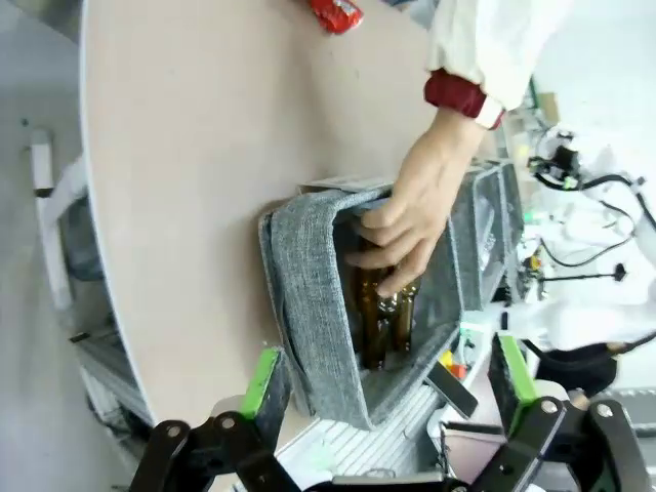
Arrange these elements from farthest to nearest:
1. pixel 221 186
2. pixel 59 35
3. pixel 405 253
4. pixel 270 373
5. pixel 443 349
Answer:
pixel 59 35
pixel 443 349
pixel 405 253
pixel 221 186
pixel 270 373

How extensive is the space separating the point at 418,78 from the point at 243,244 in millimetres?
545

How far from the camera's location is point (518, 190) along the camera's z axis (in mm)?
999

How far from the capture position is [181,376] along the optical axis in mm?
273

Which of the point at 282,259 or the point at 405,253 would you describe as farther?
the point at 405,253

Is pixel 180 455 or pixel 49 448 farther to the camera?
pixel 49 448

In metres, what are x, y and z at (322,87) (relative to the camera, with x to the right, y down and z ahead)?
(-0.007, -0.204, 0.432)

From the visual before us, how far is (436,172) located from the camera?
0.334 m

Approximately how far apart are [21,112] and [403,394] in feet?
3.877

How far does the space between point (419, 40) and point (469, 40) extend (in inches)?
19.95

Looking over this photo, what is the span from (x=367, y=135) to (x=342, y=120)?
0.057m

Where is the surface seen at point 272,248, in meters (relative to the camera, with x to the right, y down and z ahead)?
(-0.049, -0.003, 0.326)

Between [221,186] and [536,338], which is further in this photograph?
[536,338]

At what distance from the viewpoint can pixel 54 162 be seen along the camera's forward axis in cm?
84.8

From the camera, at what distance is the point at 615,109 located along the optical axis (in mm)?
2492

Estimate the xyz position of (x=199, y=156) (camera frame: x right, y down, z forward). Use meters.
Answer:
(-0.110, -0.081, 0.297)

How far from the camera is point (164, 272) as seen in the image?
26.9 centimetres

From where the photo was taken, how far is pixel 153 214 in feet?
0.864

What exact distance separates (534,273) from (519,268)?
0.359 meters

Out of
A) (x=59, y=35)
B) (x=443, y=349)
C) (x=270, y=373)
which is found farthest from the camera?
(x=59, y=35)

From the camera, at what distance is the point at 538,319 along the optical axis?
94.2 cm

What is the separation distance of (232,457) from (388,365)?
0.395m

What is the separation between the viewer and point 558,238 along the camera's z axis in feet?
6.159
